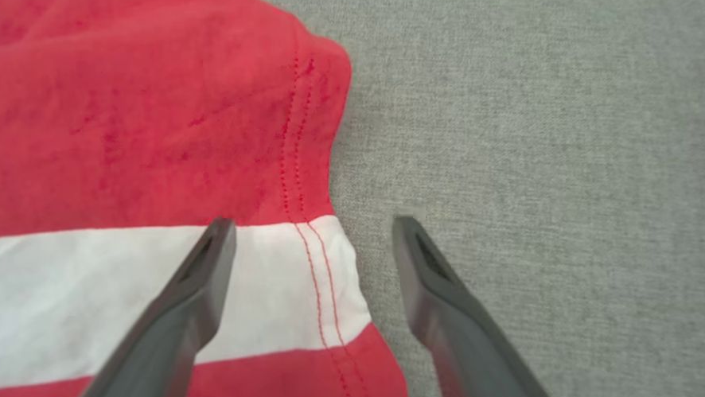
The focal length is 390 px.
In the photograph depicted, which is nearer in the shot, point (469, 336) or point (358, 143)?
point (469, 336)

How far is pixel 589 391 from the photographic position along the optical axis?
0.400 ft

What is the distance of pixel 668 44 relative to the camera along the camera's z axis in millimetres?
168

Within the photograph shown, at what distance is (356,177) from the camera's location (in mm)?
146

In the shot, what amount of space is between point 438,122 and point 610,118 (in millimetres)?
61

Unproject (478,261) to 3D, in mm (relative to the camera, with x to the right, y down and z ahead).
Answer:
(40, 20, 135)

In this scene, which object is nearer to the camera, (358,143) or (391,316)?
(391,316)

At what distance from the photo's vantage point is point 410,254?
9.4 centimetres

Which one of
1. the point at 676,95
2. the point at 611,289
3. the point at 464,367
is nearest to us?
the point at 464,367

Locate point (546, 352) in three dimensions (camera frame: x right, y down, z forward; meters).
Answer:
(0.057, 0.046, 0.126)

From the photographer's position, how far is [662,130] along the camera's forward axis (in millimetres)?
153

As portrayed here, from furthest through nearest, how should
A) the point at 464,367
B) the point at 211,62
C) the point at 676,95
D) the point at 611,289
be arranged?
the point at 676,95 → the point at 611,289 → the point at 211,62 → the point at 464,367

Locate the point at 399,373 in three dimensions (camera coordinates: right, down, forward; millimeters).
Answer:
(13, 49, 113)

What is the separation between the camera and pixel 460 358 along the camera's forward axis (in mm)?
74

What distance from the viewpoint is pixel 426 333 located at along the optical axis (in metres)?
0.085

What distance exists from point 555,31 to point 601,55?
20 millimetres

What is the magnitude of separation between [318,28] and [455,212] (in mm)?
101

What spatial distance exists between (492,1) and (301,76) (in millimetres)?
109

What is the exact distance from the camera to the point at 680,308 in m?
0.130

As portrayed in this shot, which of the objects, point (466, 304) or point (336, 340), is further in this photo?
point (336, 340)

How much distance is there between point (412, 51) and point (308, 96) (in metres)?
0.068

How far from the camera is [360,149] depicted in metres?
0.151

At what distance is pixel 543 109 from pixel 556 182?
0.030m
